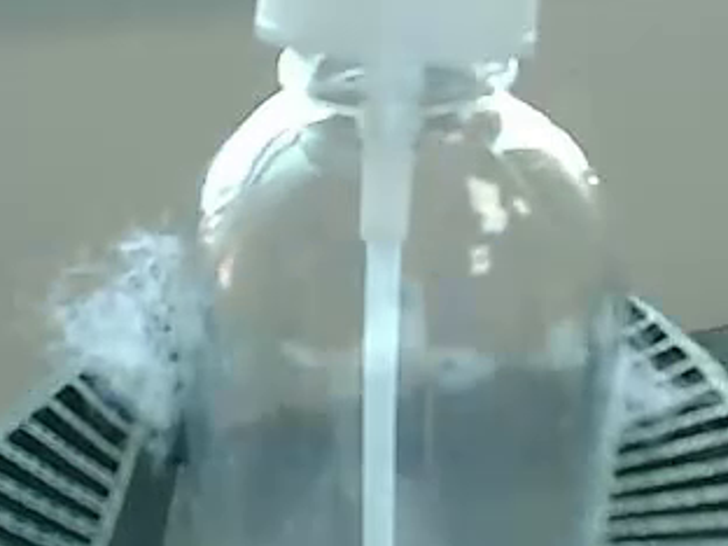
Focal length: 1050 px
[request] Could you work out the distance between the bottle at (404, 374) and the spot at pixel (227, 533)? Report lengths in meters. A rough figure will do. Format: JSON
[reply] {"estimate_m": 0.03}
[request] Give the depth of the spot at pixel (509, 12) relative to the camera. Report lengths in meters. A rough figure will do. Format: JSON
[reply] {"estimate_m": 0.09}
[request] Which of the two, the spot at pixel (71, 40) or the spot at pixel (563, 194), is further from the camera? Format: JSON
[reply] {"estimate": "spot at pixel (71, 40)"}
